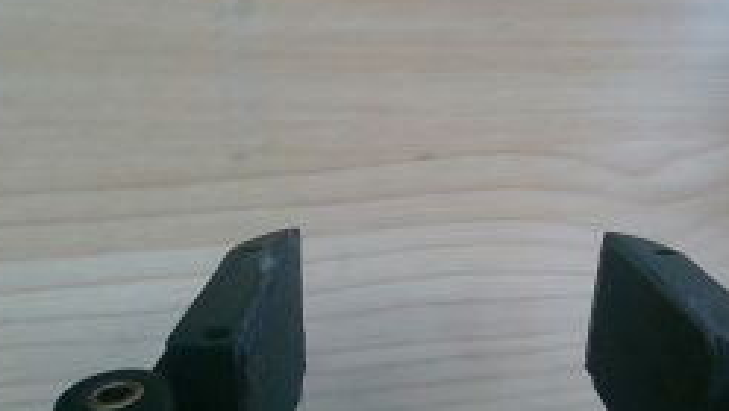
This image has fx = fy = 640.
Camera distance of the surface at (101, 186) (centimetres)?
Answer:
18
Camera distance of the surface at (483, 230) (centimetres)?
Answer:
18
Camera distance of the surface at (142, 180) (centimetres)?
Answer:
18
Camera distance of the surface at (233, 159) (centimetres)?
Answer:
19
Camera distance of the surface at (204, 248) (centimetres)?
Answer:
17
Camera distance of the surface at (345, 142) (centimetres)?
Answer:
20
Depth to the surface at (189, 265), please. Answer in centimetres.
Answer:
17
